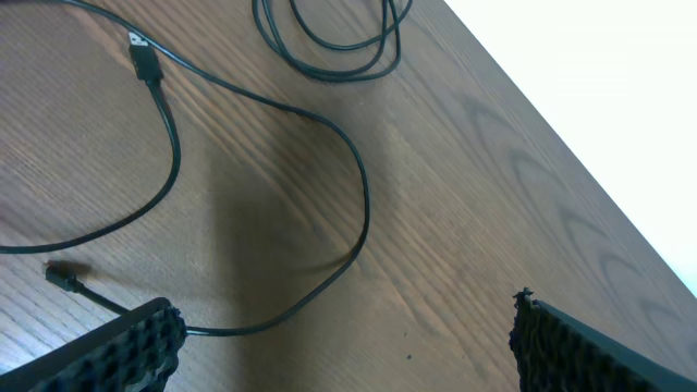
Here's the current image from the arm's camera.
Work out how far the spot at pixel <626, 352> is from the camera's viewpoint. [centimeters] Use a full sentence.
The range from the camera to the spot at pixel <626, 352> is 6.4 centimeters.
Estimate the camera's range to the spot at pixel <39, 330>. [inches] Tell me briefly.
The spot at pixel <39, 330> sits 8.4 inches from the camera.
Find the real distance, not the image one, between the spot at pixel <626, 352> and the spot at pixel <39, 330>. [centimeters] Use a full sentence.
In the real scene, the spot at pixel <626, 352> and the spot at pixel <39, 330> are separated by 28.9 centimeters, point to point.
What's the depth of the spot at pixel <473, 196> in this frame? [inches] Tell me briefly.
The spot at pixel <473, 196> sits 15.8 inches from the camera.
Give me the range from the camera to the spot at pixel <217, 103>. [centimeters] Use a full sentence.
Measured from the camera, the spot at pixel <217, 103> is 29.3 centimeters away.
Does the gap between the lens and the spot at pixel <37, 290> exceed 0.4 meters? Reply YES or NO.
NO.
